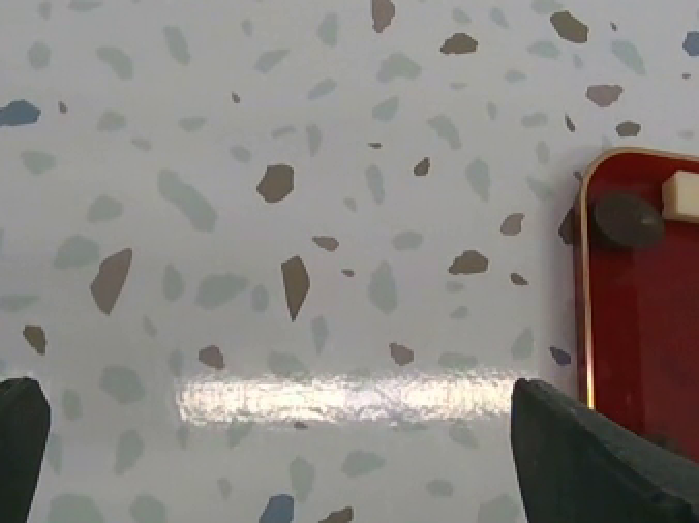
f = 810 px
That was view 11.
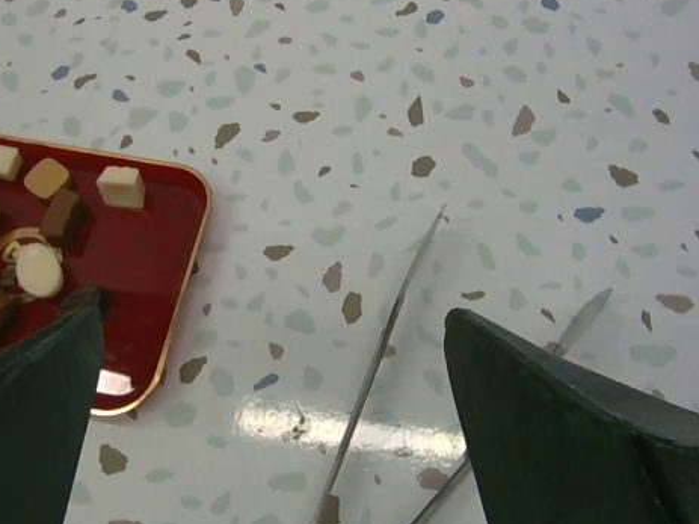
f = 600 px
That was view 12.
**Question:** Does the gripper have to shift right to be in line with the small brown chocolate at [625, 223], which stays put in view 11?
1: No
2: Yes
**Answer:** 2

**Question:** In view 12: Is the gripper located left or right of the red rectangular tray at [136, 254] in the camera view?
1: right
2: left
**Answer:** 1

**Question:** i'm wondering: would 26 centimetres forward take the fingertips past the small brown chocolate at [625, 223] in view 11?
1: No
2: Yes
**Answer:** 2

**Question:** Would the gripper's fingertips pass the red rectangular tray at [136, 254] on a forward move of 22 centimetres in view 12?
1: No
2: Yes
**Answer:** 2

